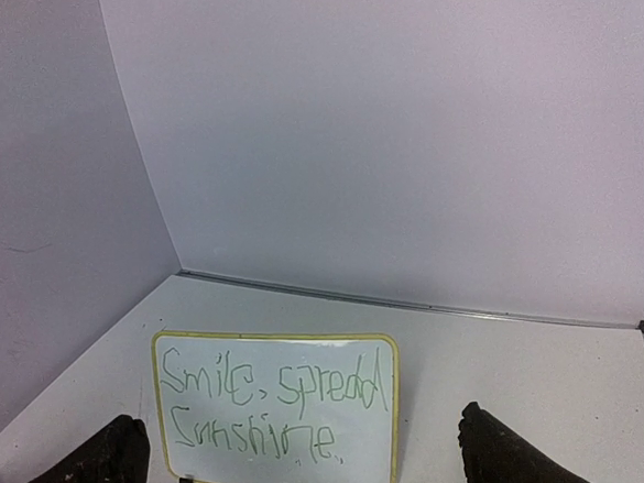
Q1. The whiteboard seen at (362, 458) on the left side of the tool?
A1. no

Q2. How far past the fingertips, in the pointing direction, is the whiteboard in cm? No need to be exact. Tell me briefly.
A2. Estimated 17 centimeters.

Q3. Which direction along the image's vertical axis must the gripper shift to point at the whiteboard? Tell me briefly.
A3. Looks like down.

